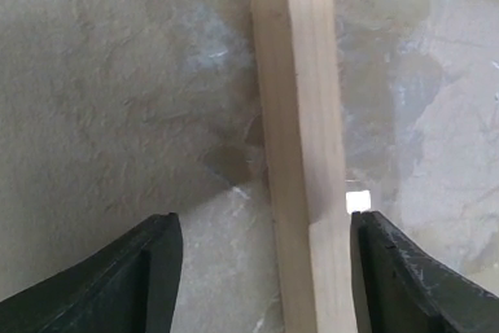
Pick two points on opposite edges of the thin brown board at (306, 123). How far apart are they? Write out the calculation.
Actual span ≈ 2.2 cm
Edges: (264, 127), (339, 120)
Span in the image = √((339 − 264)² + (127 − 120)²) = 75 px
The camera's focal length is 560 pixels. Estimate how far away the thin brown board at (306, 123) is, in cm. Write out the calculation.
Depth = focal length × actual span / span in the image = 560 × 2.2 / 75 = 16.4 cm
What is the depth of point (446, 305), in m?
0.084
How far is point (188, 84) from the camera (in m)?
0.152
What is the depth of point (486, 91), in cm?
22.1
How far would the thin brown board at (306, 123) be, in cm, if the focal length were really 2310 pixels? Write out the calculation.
Depth = focal length × actual span / span in the image = 2310 × 2.2 / 75 = 67.8 cm
